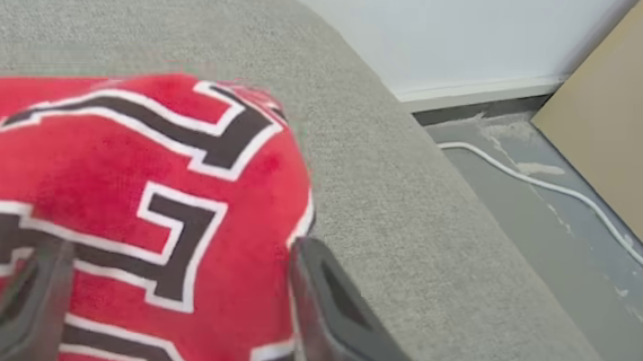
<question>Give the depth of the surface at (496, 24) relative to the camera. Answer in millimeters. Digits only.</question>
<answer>639</answer>
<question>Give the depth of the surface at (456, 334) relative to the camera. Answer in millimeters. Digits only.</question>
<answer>180</answer>
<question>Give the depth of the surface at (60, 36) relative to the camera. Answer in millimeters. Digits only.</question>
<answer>193</answer>
